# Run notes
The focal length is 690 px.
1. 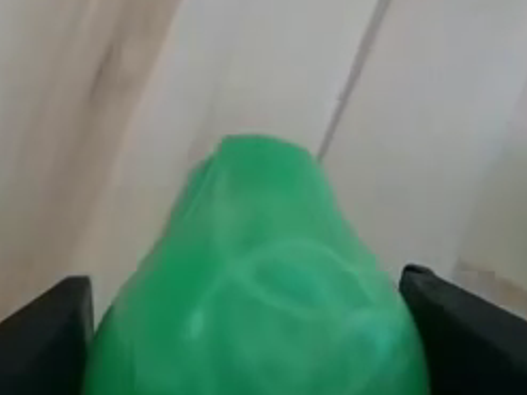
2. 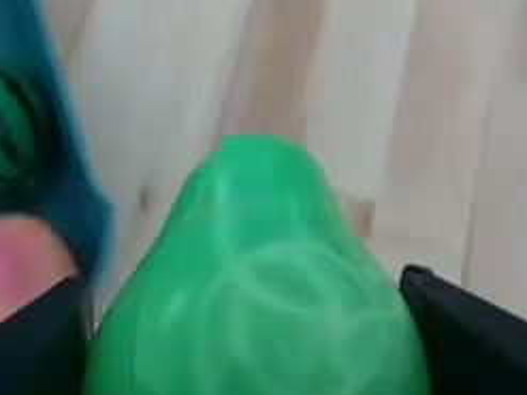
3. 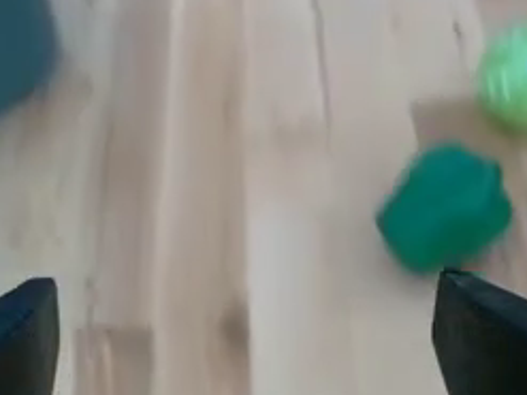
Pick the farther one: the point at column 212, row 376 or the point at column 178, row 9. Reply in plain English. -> It's the point at column 178, row 9.
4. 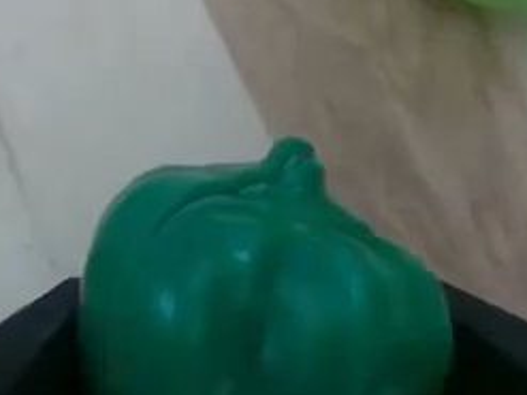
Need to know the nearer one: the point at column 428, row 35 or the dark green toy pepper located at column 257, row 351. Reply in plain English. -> Should be the dark green toy pepper located at column 257, row 351.
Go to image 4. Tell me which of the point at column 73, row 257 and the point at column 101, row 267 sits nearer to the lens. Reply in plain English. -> Should be the point at column 101, row 267.
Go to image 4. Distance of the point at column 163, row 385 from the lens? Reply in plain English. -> It's roughly 2.9 inches from the lens.
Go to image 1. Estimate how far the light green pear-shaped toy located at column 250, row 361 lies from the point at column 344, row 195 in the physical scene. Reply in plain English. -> Close to 3.9 inches.
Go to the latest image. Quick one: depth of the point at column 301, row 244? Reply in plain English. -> 3.1 inches or so.
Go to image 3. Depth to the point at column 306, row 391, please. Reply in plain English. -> That's 11.7 inches.
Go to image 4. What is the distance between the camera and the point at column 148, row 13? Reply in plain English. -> That's 5.0 inches.
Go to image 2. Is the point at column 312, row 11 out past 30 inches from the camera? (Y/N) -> N
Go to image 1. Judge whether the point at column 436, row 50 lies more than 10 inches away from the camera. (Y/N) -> N
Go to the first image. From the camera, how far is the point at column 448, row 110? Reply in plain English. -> It's 6.9 inches away.
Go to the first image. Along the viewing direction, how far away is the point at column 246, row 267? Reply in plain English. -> Close to 3.1 inches.
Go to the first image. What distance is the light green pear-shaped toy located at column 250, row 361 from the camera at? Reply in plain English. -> Depth: 2.9 inches.
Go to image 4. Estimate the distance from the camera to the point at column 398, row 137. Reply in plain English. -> That's 4.9 inches.
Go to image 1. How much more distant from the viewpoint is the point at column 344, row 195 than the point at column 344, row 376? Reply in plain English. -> Estimated 3.7 inches.
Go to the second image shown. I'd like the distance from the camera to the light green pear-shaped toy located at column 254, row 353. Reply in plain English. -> 2.9 inches or so.
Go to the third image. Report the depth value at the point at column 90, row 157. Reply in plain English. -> Looks like 14.8 inches.
